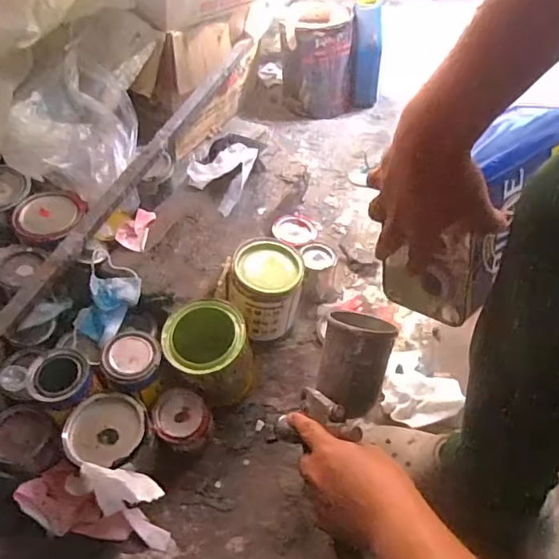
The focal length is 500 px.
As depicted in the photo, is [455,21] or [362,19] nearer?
[362,19]

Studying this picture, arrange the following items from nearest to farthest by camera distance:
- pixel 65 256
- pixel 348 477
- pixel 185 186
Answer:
pixel 348 477 → pixel 65 256 → pixel 185 186

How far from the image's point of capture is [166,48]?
0.84 m

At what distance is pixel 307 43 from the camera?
3.510 feet

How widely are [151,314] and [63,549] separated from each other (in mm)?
308

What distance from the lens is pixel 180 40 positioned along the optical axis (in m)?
0.85

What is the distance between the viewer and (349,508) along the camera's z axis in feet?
1.38

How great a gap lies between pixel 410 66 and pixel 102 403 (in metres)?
1.55

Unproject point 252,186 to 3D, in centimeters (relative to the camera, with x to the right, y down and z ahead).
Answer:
(-4.6, -15.9, 86.0)

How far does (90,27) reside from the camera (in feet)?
2.63

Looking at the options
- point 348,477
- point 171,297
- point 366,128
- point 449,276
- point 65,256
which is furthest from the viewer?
point 366,128

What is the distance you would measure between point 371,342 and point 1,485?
1.587ft

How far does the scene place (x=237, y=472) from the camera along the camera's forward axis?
66.5cm

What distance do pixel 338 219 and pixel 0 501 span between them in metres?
0.71

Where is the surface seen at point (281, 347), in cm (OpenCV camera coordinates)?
(0.3, 10.6, 78.1)

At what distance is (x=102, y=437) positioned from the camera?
570 millimetres

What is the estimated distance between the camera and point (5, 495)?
603 millimetres

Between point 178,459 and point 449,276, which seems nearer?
point 449,276

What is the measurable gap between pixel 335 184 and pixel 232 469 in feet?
2.04

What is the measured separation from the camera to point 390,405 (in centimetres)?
71.0

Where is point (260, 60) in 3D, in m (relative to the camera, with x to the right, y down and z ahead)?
(-0.050, -0.578, 1.339)

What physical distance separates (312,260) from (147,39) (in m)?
0.47

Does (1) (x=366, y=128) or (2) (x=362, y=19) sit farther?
(1) (x=366, y=128)
